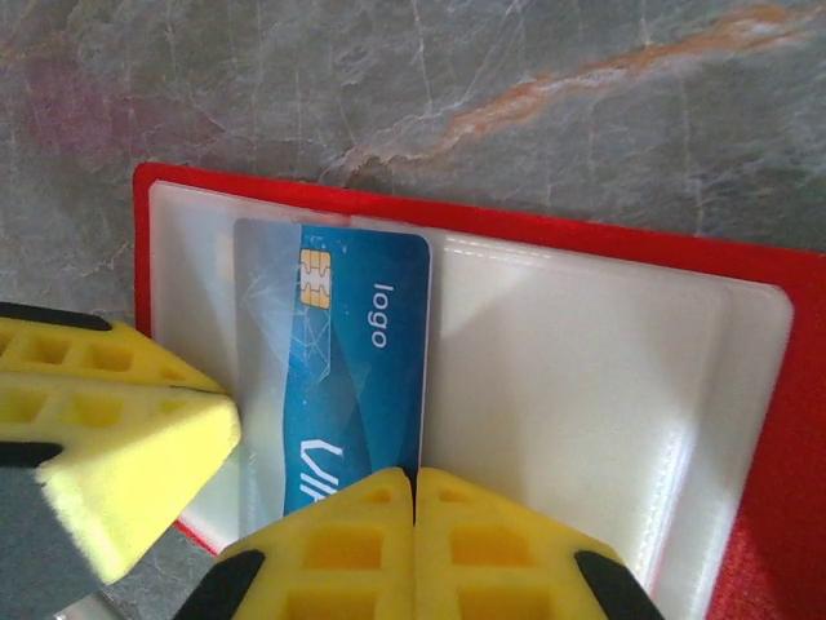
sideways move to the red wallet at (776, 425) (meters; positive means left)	-0.049
